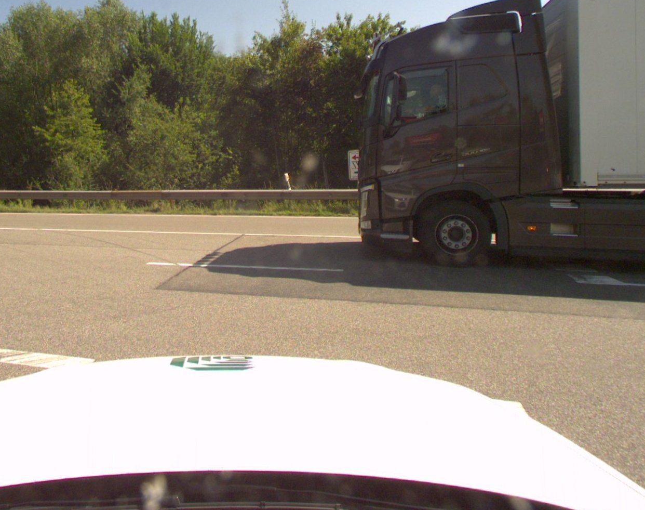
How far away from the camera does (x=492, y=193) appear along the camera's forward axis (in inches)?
313

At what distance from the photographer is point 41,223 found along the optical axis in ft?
42.0

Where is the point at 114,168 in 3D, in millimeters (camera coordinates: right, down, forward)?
(-10025, -3946, 22701)

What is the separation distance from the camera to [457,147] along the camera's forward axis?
791 centimetres

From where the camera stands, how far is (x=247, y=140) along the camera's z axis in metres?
21.2

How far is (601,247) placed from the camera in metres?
8.07

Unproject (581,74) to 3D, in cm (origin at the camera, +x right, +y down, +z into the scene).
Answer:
(350, -252, 770)

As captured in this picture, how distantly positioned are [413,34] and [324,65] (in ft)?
35.1

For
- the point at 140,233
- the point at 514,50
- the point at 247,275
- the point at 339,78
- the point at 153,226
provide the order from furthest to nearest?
the point at 339,78 > the point at 153,226 > the point at 140,233 > the point at 514,50 > the point at 247,275

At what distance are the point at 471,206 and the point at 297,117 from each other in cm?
1364

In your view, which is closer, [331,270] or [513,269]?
[331,270]

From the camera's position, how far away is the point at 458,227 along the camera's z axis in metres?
8.21

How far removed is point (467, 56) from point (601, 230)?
9.68ft

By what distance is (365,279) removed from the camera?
711 centimetres

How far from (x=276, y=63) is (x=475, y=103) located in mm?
13153

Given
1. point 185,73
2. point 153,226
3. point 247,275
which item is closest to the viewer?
point 247,275

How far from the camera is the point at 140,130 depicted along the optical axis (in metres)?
22.0

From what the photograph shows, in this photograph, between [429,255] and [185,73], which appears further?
[185,73]

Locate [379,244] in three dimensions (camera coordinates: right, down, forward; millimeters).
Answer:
(810, -190, 8323)

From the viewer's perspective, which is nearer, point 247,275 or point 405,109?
point 247,275

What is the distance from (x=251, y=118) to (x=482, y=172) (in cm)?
1364

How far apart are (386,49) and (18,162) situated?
36.7 meters

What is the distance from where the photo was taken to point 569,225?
27.0 feet
